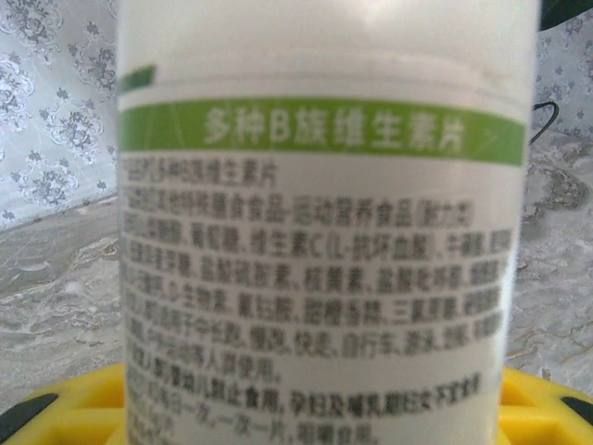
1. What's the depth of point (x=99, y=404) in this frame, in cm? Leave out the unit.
6.3
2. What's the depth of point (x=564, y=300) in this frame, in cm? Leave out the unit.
32.4
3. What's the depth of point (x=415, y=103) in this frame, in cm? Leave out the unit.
4.1
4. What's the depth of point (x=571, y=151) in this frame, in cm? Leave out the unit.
55.5
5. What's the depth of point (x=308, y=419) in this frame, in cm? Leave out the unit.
4.2
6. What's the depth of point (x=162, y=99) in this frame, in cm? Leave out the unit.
4.5
